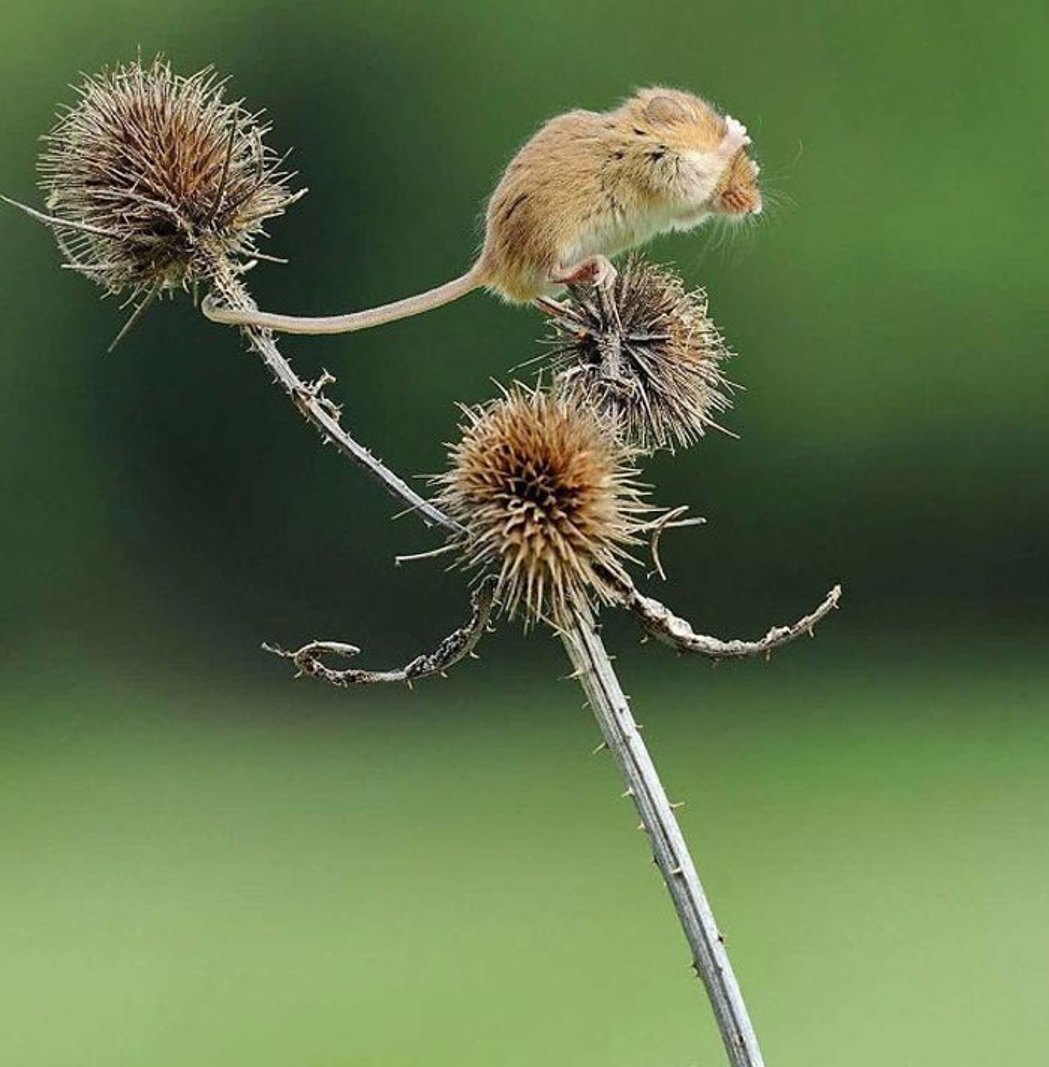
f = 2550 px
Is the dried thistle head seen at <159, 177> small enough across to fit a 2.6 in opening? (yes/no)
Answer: yes
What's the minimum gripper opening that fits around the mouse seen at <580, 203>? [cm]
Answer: I'd estimate 2.8 cm.
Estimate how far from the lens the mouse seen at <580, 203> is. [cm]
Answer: Roughly 42.0 cm from the viewpoint.
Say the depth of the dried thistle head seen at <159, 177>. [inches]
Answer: 16.2 in, roughly.
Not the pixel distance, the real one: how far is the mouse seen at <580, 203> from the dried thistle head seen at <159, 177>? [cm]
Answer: 6.9 cm
